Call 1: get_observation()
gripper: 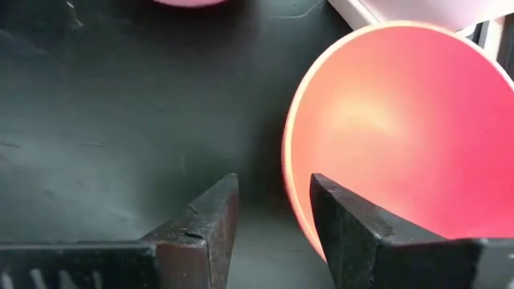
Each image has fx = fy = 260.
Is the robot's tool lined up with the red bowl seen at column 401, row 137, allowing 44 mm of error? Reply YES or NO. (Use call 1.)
NO

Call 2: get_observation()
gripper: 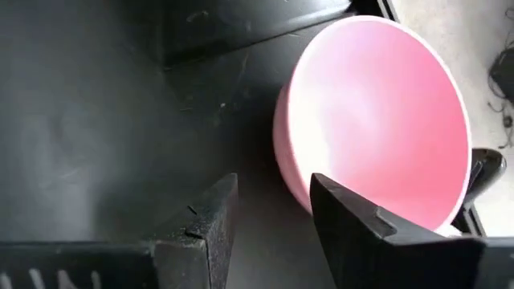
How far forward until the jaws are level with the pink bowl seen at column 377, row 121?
111 mm

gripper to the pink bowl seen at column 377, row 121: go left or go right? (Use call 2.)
right

